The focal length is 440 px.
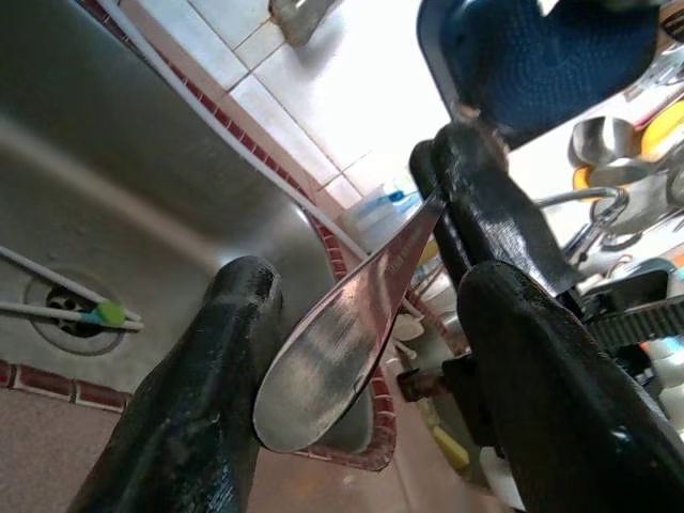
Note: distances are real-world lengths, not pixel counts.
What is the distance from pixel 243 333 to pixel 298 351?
13 mm

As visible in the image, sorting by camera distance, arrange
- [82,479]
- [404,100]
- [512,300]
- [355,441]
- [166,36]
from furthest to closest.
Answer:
[404,100] > [166,36] > [355,441] > [82,479] > [512,300]

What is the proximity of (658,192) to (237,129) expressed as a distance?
0.753 meters

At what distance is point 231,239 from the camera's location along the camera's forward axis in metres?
0.514

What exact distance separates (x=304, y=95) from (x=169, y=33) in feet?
0.516

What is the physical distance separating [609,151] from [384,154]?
344 mm

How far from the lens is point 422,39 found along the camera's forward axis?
0.494 meters

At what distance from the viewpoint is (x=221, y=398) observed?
0.202 feet

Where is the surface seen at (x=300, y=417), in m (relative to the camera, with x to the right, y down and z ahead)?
(-0.008, 0.030, 0.079)

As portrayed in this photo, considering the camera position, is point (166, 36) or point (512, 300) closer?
point (512, 300)

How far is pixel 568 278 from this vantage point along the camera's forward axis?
0.132m

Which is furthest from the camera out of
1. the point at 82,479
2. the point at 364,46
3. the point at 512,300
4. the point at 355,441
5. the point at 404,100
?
the point at 404,100

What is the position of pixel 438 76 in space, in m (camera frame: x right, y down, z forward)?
(0.119, -0.225, 0.531)

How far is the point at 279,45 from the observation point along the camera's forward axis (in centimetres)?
46.4

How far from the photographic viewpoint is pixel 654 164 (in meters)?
0.677

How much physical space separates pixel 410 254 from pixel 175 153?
1.245ft

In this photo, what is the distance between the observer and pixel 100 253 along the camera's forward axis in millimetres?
407

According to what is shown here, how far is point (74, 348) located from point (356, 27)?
42.2 cm

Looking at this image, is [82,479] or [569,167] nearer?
[82,479]

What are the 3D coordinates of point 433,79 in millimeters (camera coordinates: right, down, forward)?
(115, -225, 541)

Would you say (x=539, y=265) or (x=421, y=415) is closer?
(x=539, y=265)

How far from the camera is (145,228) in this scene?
0.463 meters

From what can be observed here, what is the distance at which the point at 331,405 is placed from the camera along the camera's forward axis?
84 millimetres
